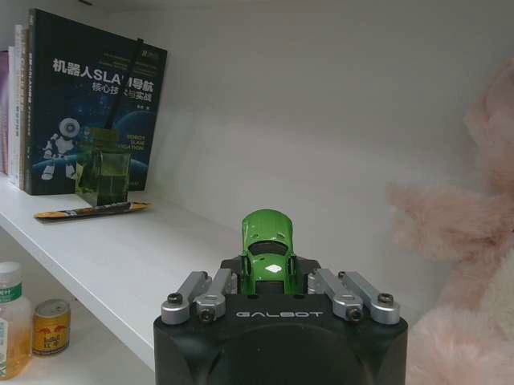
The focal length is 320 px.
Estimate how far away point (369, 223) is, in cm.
35.9
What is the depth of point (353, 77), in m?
0.356
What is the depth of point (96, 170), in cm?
44.9
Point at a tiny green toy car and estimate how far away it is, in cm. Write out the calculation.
Pixel: (268, 256)
Opposite edges: (242, 251), (293, 251)
Apparent size = 293 - 242 = 51 px
Physical size ≈ 3.4 cm
Depth = focal length * physical size / apparent size = 320 * 3.4 / 51 = 21.3 cm
